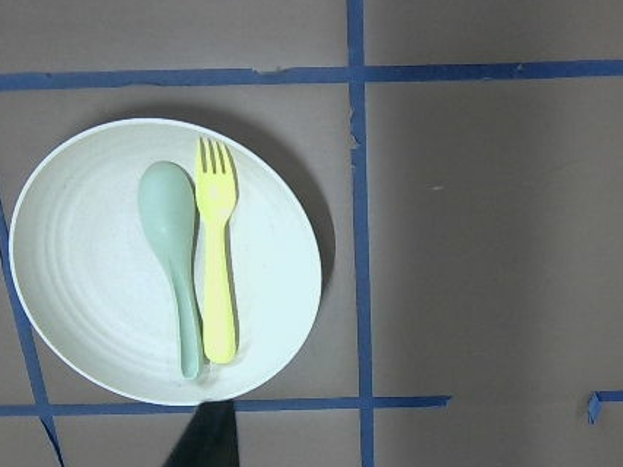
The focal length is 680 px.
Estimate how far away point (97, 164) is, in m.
0.436
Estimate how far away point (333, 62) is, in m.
0.416
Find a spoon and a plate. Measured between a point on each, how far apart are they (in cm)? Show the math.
Spoon: at (167, 199), depth ≈ 43.6 cm
Plate: at (92, 286), depth ≈ 46.8 cm
Gap in the image plane ≈ 8.4 cm
Depth gap = 46.8 - 43.6 = 3.2 cm
Total distance = √(gap in the image plane² + depth gap²) = √(8.4² + 3.2²) = 9.0 cm
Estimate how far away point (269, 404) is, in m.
0.504
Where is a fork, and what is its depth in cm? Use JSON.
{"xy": [215, 177], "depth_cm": 42.7}
